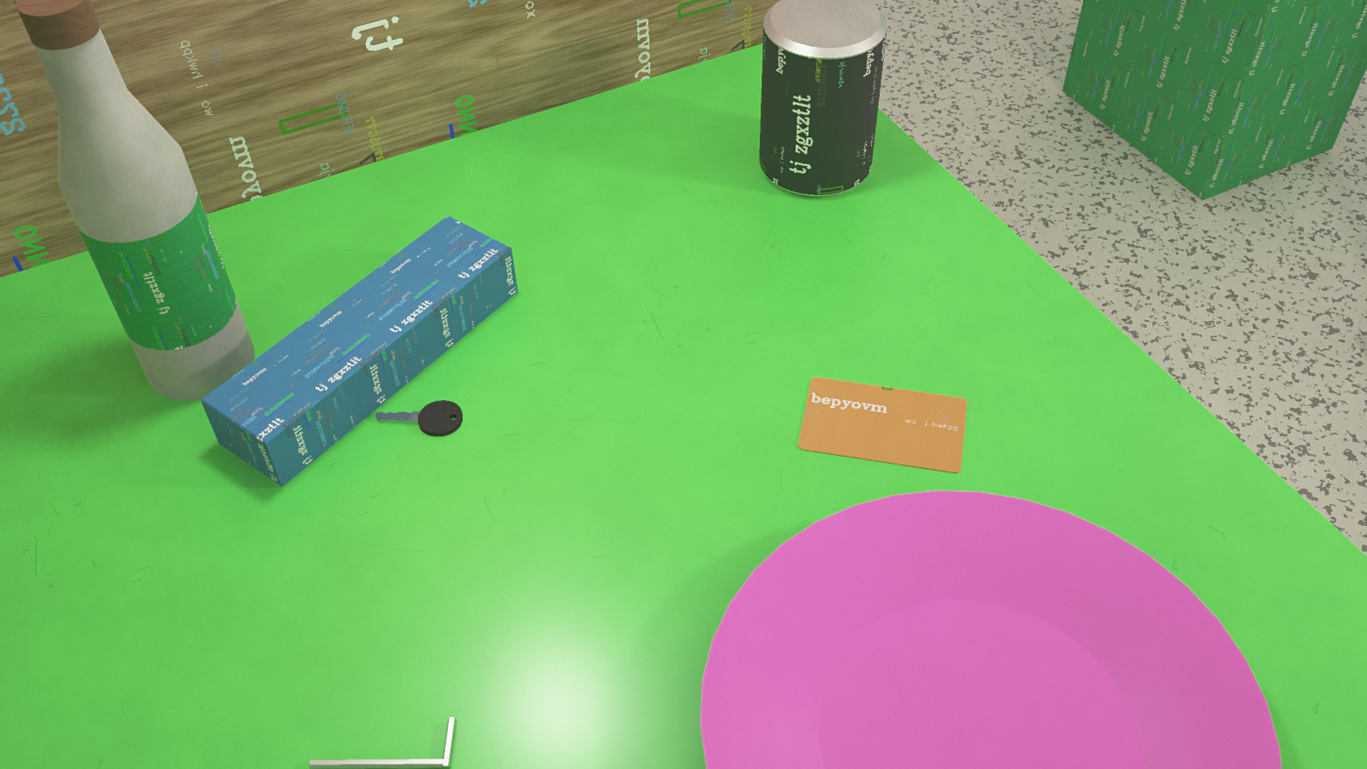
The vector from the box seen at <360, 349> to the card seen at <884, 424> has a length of 284 mm.
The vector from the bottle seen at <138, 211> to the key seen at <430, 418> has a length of 180 mm.
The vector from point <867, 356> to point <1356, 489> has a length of 1180 mm.
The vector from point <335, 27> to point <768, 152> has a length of 278 mm.
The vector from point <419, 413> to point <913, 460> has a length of 267 mm.
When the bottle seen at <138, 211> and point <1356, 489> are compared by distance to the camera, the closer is the bottle seen at <138, 211>.
